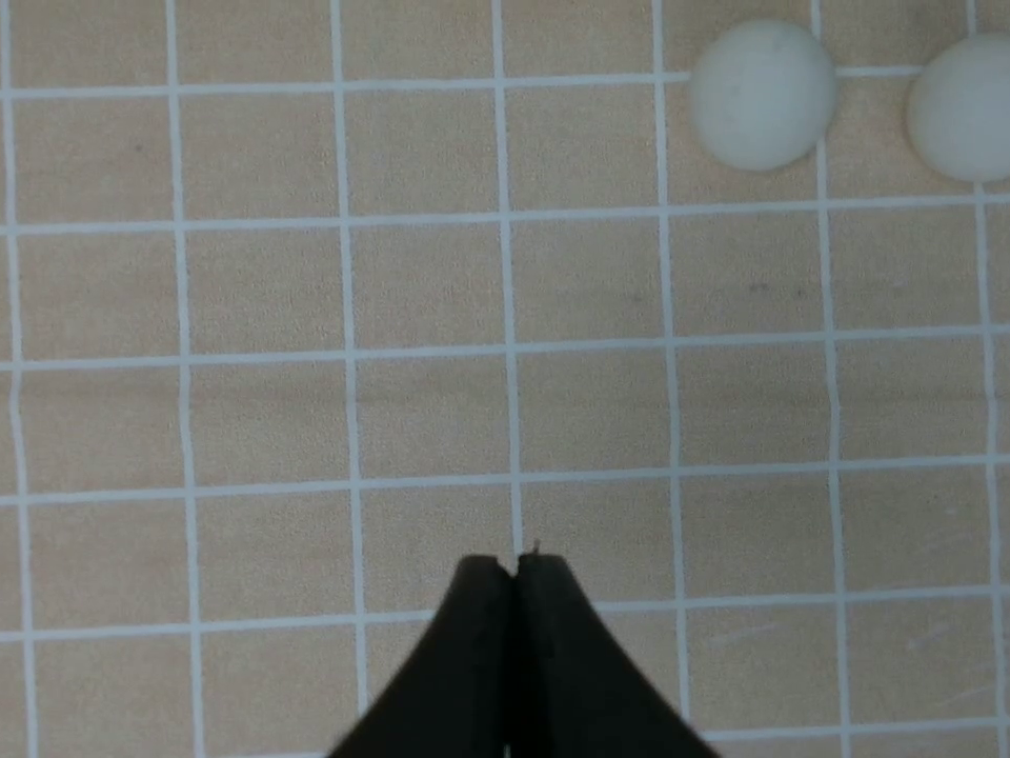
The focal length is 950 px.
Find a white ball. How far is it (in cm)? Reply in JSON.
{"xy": [765, 80], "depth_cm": 24.8}
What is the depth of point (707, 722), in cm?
28.4
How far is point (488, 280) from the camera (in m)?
0.28
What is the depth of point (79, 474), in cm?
27.6
